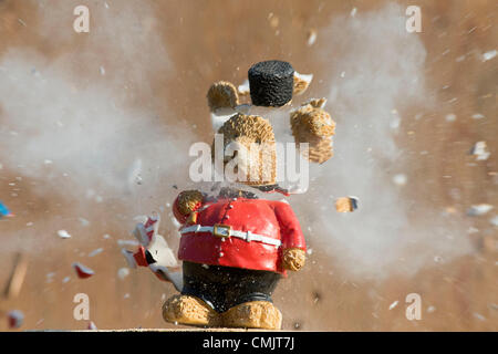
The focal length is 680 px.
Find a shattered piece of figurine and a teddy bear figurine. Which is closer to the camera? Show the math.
Shattered piece of figurine: at (154, 252), depth ~ 53.4 cm
Teddy bear figurine: at (242, 209), depth ~ 48.5 cm
Compare the depths: 48.5 < 53.4
Closer to the camera: teddy bear figurine
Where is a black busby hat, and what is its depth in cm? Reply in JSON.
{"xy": [271, 83], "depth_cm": 47.3}
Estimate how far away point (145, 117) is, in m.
0.59
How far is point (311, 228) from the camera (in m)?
0.58
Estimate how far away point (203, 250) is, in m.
0.48
